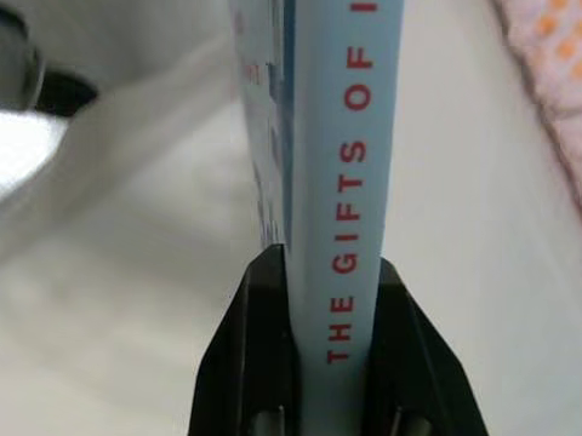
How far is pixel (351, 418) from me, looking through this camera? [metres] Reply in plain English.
Pixel (351, 418) sits 0.076 metres from the camera.
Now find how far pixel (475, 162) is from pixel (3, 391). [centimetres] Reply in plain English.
The distance of pixel (3, 391) from pixel (475, 162) is about 42.4 centimetres.
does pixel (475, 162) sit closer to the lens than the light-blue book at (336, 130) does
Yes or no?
no
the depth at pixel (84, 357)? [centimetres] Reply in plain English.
Pixel (84, 357) has a depth from the camera of 34.8 centimetres.
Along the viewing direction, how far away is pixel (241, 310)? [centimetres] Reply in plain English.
The camera sees pixel (241, 310) at a depth of 7.6 centimetres.
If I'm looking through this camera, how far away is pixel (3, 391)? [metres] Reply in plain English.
The camera sees pixel (3, 391) at a depth of 0.331 metres.
